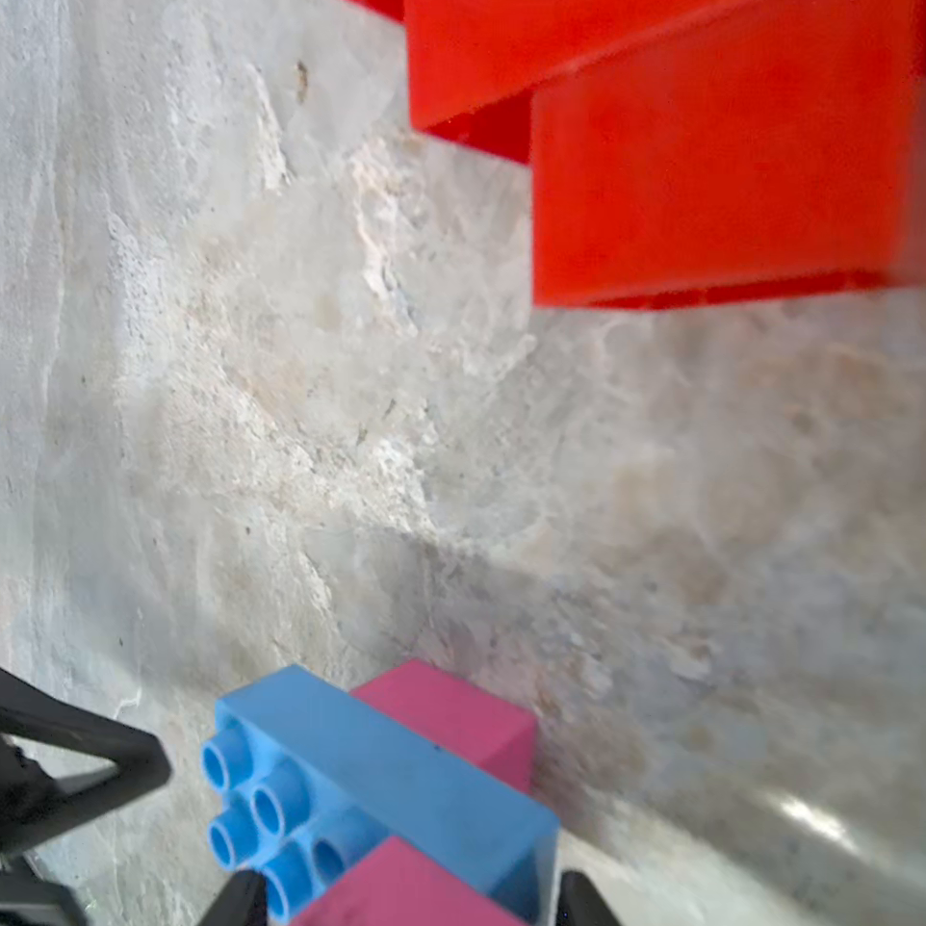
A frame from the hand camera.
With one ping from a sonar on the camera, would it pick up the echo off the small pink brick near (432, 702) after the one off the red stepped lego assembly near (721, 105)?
yes

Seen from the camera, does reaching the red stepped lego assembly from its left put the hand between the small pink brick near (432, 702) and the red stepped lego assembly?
yes

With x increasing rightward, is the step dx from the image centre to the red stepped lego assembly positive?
yes

